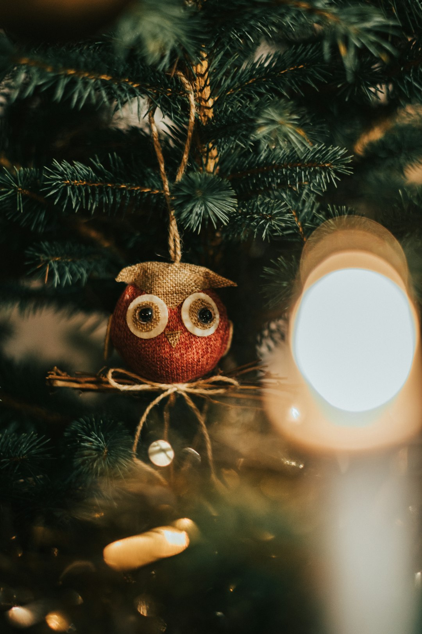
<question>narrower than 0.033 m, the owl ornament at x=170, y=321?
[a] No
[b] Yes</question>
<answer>a</answer>
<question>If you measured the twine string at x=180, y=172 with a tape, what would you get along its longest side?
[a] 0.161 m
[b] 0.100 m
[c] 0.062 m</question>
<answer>b</answer>
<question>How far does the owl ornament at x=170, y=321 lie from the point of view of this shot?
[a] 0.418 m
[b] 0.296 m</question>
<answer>b</answer>
